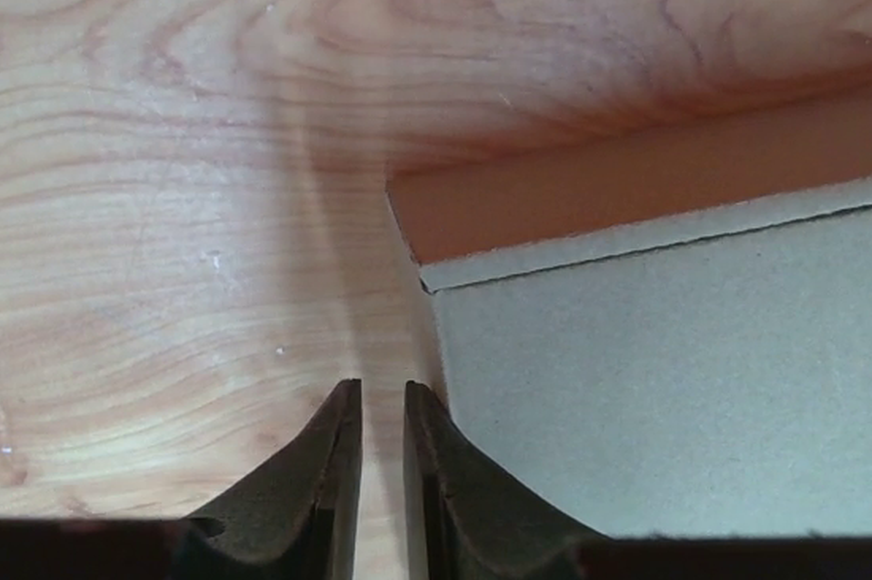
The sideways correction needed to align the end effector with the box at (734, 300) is 6.2 cm to the right.
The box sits 12.0 cm from the camera.
